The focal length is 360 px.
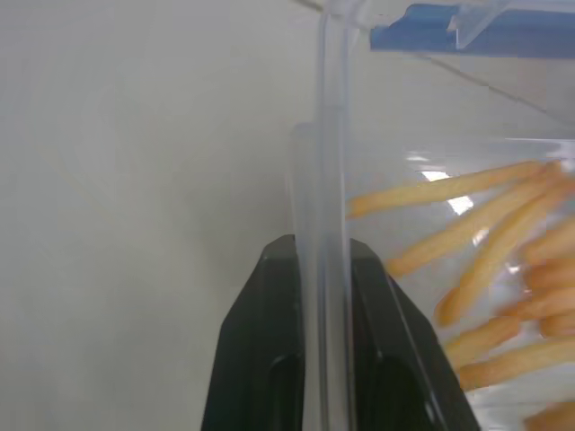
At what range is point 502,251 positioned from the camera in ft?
0.420

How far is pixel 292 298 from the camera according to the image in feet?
0.216

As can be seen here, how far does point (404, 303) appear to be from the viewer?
0.069m

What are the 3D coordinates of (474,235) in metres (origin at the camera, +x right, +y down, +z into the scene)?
(0.069, 0.007, 0.129)

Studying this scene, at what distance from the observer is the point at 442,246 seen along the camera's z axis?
128 mm

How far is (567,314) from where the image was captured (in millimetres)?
122

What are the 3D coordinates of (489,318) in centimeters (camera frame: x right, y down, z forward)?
(7.0, 3.6, 12.3)

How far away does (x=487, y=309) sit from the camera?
0.124 metres

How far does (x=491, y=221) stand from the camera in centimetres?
13.1

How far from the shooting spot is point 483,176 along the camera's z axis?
0.447 ft

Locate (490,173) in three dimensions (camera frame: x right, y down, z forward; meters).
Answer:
(0.079, -0.017, 0.137)

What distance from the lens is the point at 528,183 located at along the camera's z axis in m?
0.137
